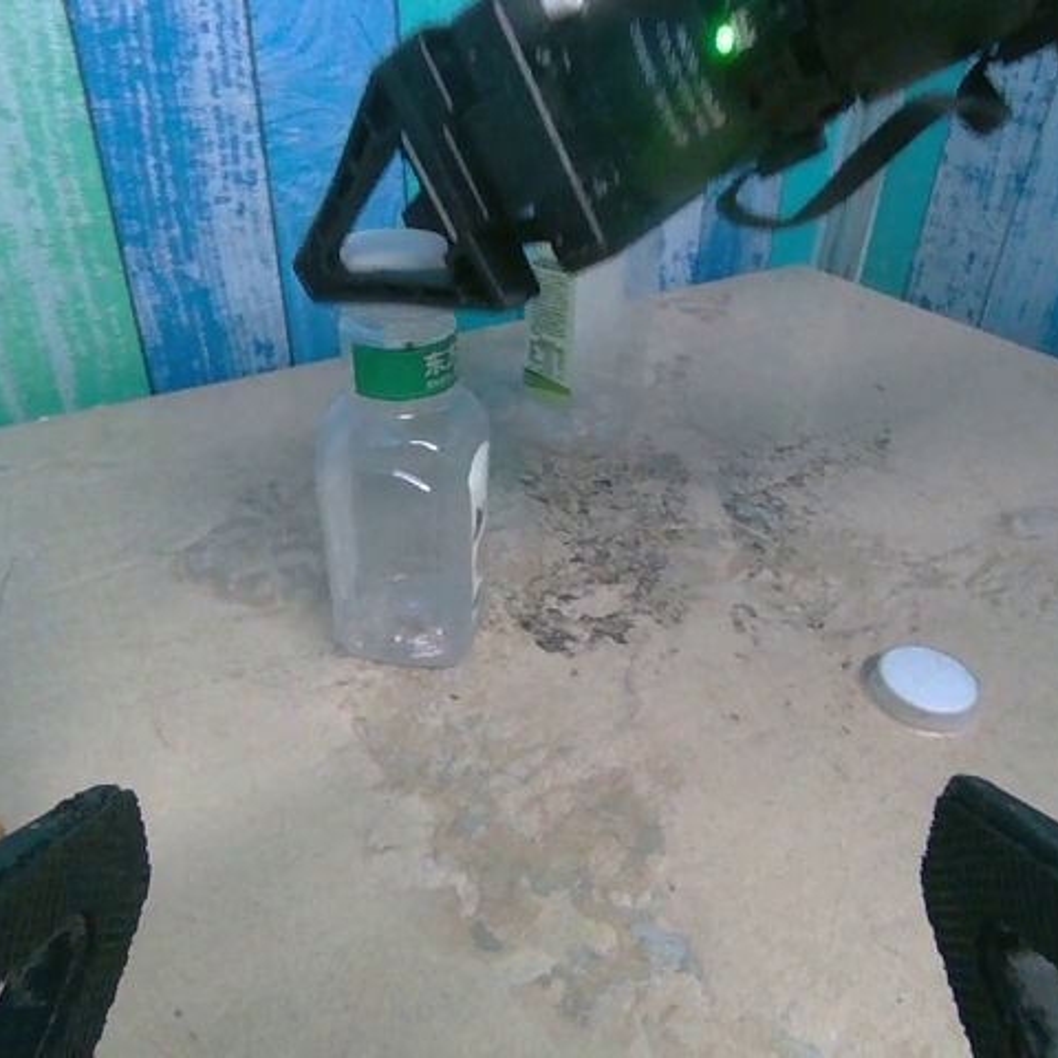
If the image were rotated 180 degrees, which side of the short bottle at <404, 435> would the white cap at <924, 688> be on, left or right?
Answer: left
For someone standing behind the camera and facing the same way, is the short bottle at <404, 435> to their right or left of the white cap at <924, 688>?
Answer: left
